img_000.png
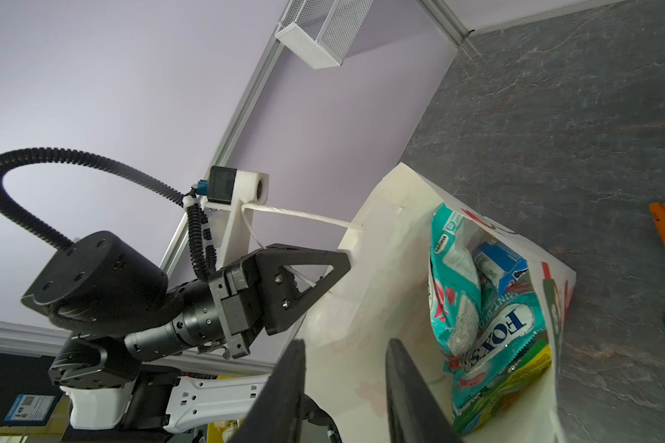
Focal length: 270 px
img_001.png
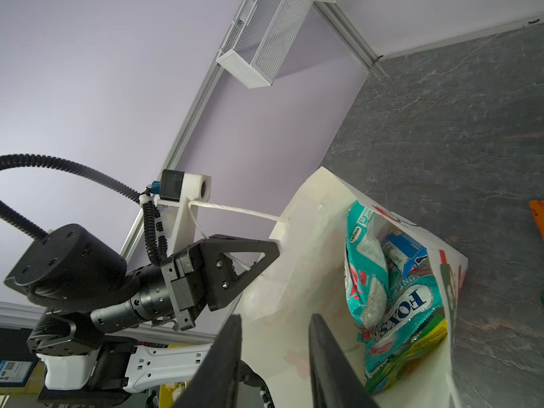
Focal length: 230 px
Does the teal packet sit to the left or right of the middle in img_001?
right
